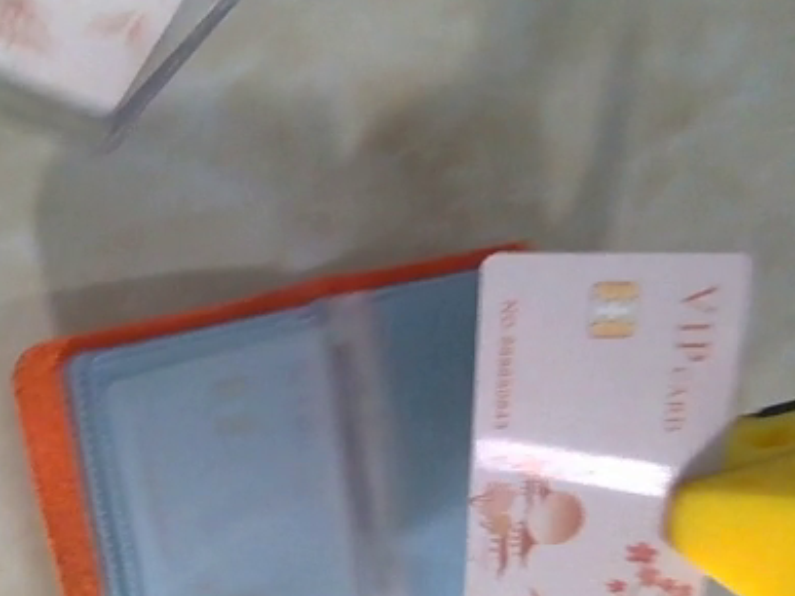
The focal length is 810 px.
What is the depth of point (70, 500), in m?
0.151
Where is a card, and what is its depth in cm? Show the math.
Position in the image: (604, 350)
Opposite edges: (474, 437), (714, 449)
Span in pixels = sqrt((714 - 474)^2 + (449 - 437)^2) = 240 px
Actual span ≈ 5.1 cm
Distance from the camera = focal length * actual span / span in pixels = 810 * 5.1 / 240 = 17.2 cm
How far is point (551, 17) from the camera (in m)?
0.245
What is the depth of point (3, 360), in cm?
15.1
